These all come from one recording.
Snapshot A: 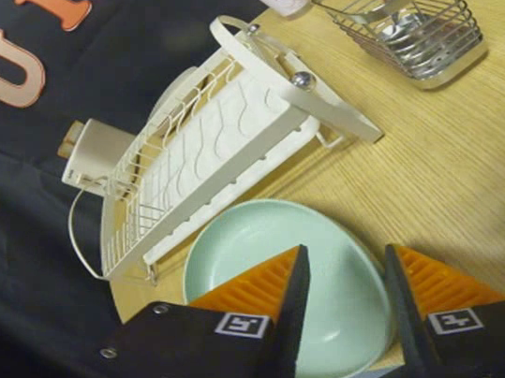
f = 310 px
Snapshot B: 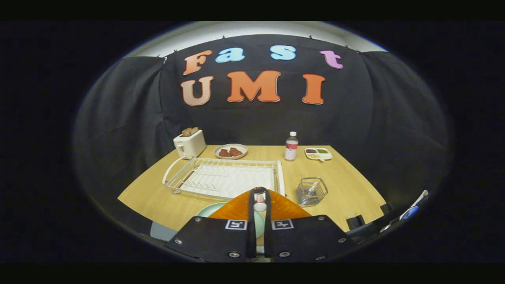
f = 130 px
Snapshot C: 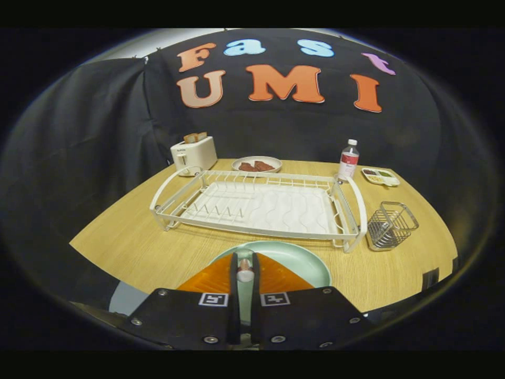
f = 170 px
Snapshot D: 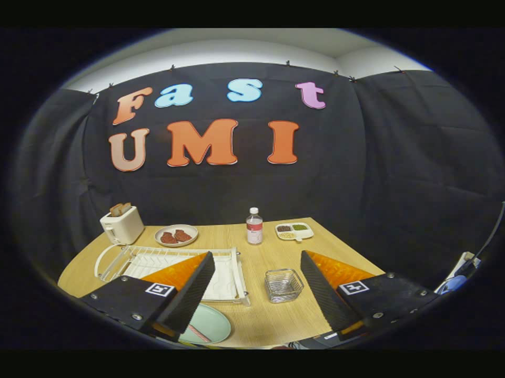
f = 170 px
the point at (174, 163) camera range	0.778 m.
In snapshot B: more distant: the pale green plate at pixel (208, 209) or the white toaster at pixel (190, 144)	The white toaster.
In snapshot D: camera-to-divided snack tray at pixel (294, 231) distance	0.735 m.
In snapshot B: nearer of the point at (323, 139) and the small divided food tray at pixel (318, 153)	The small divided food tray at pixel (318, 153).
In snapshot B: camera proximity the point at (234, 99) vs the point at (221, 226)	The point at (221, 226).
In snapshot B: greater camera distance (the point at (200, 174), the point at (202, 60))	The point at (202, 60).
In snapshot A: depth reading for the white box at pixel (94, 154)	0.618 m.
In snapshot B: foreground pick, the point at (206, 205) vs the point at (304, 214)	The point at (304, 214).
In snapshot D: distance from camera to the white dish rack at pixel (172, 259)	0.516 m.
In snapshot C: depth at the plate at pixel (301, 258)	0.278 m.
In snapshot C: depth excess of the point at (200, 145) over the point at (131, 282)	0.382 m.
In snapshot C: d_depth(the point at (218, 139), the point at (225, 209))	0.418 m.
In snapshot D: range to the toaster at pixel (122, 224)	0.528 m.
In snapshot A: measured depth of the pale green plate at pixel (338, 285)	0.189 m.
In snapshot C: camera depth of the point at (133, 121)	0.762 m.
